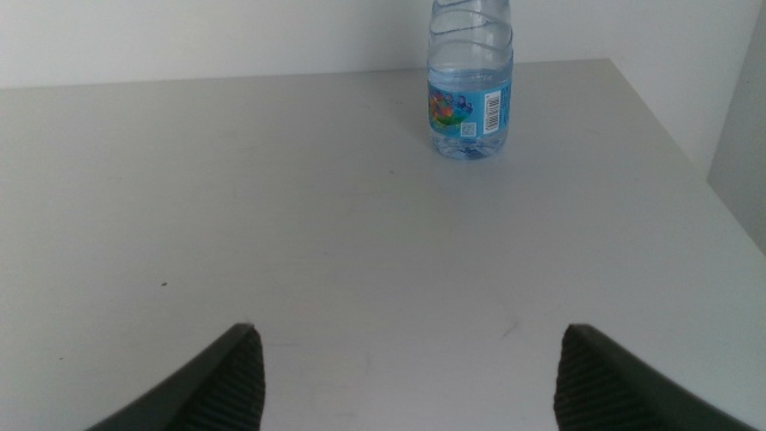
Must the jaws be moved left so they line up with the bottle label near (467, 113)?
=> nope
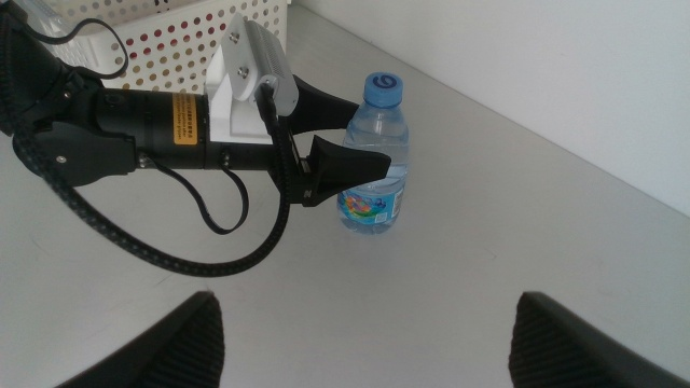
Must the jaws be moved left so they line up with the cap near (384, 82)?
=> nope
